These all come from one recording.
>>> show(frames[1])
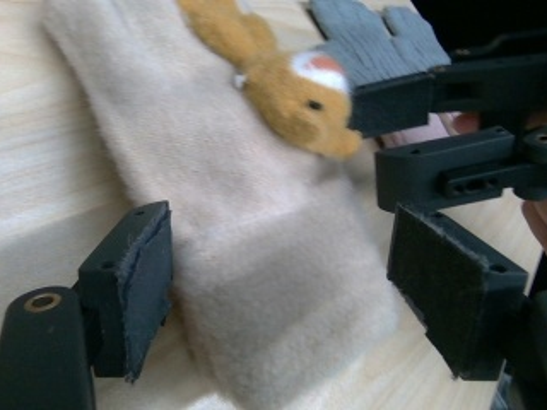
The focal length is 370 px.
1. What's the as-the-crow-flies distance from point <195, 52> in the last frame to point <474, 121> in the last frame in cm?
13 cm
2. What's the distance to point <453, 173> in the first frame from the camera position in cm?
12 cm
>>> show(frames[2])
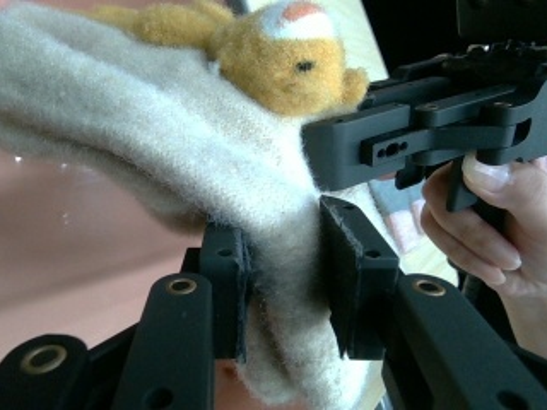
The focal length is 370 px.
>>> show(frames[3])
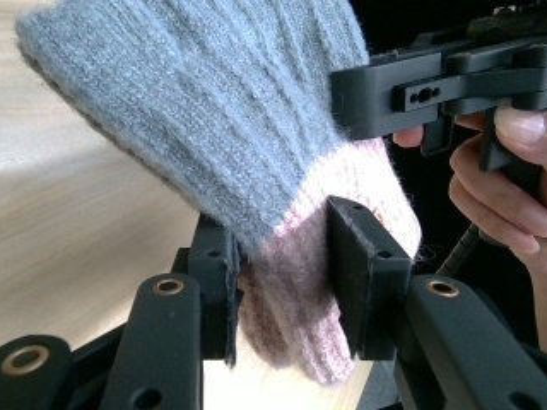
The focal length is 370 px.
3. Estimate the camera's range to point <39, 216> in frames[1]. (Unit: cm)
11 cm
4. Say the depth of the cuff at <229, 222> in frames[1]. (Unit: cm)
12 cm
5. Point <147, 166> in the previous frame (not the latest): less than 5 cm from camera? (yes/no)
no
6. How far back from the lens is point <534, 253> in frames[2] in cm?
19 cm
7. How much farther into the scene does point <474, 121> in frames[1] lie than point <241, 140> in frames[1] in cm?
6 cm
